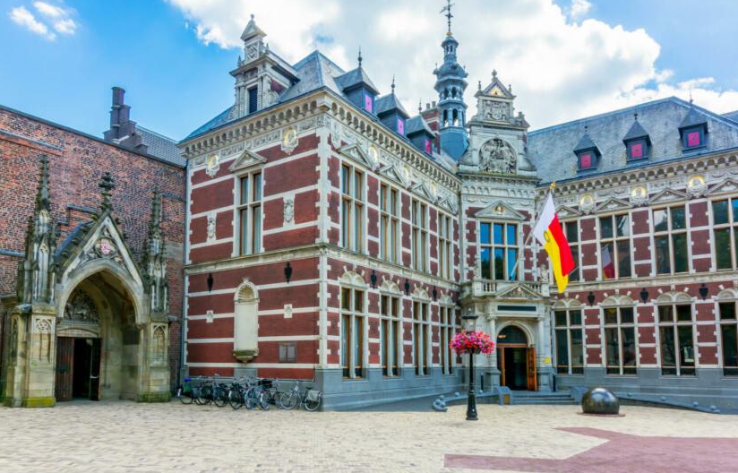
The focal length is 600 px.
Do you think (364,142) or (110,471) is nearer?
(110,471)

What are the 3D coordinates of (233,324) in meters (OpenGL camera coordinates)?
(-5.04, -3.28, -22.63)

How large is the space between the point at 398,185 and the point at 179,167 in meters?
9.25

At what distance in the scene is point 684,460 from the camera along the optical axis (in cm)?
1135

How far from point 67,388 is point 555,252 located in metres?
18.7

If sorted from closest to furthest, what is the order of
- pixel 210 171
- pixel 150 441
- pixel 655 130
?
1. pixel 150 441
2. pixel 210 171
3. pixel 655 130

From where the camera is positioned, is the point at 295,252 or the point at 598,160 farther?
the point at 598,160

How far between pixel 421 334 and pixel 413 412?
6.61 m

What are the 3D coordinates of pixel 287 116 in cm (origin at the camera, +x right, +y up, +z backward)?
(-297, 440, -2187)

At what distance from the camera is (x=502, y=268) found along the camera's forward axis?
29265 millimetres

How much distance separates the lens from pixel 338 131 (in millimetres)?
21683

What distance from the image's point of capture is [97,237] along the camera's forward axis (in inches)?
796

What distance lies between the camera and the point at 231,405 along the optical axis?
19668 millimetres

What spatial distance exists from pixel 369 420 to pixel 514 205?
54.1ft

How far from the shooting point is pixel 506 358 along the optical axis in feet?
94.5

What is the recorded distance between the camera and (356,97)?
24.1 meters

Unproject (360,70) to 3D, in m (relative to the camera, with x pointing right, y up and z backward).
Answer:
(-0.34, 6.77, -24.27)

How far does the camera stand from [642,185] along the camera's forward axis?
91.0 feet

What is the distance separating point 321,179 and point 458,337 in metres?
7.08

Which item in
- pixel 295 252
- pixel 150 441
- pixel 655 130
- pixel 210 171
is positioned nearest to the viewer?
pixel 150 441

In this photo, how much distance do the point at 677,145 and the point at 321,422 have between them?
21829 mm

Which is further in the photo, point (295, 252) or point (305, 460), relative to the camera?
point (295, 252)

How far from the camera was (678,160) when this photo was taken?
86.5 feet
